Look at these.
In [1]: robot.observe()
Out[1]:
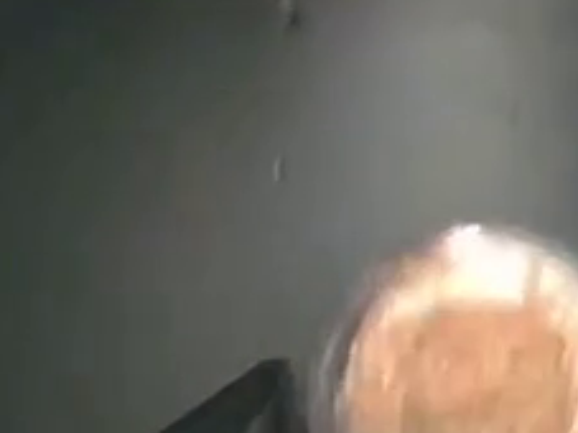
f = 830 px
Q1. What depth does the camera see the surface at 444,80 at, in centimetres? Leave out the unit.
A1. 15.7

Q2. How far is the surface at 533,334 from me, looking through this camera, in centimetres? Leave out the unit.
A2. 9.7

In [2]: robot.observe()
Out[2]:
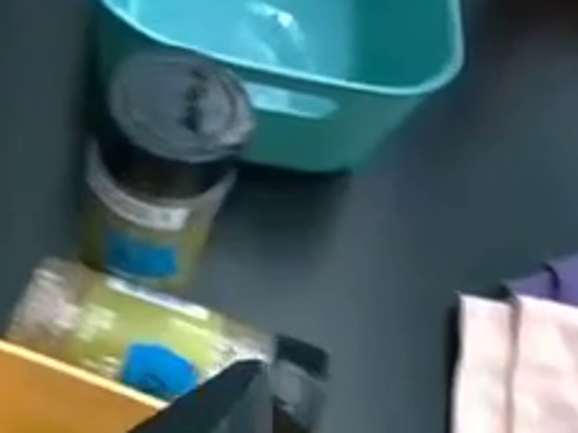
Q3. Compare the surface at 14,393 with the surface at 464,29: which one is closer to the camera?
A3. surface at 14,393

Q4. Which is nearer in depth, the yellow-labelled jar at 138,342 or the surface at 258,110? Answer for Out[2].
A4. yellow-labelled jar at 138,342

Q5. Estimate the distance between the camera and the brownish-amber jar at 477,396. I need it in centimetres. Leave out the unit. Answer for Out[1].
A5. 9.6

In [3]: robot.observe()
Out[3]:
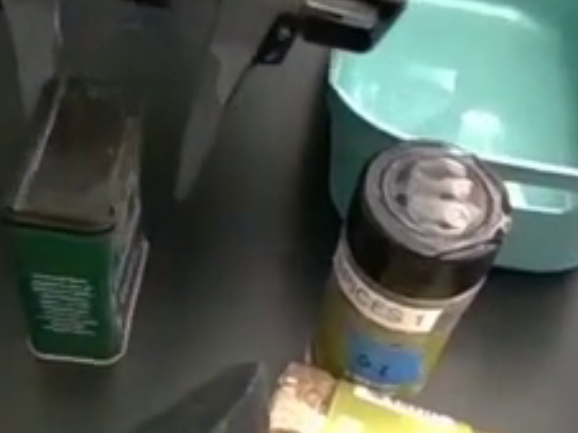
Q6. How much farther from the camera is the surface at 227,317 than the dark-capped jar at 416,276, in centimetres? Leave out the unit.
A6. 9.4

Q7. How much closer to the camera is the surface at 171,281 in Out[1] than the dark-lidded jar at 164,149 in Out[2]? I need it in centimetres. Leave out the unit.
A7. 9.0

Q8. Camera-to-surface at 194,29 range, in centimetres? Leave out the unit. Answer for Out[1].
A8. 16.4

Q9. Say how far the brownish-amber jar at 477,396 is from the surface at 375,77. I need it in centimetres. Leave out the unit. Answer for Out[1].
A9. 7.8

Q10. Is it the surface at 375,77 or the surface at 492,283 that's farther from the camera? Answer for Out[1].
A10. surface at 375,77

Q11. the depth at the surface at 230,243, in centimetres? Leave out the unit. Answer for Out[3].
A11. 34.1

